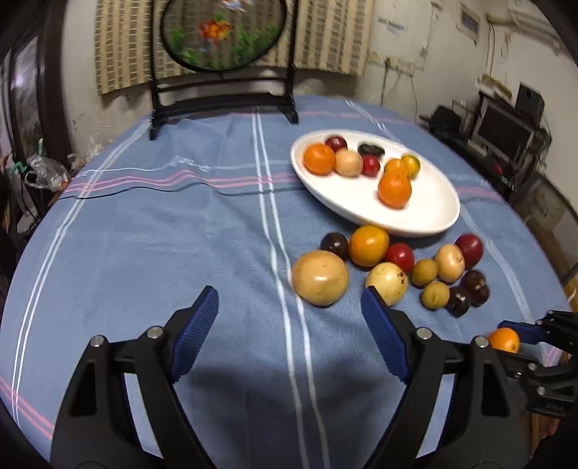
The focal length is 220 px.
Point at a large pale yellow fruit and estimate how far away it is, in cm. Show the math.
Location: (320, 276)
Edges: (297, 259), (342, 295)
Size in the image = sqrt((342 - 297)^2 + (295 - 259)^2) = 58 px
Real size ≈ 4.5 cm
Distance = focal length * real size / size in the image = 220 * 4.5 / 58 = 17.1 cm
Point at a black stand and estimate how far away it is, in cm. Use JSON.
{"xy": [223, 104], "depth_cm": 46.9}
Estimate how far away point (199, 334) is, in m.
0.086
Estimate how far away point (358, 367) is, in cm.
13.4
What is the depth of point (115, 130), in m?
0.935
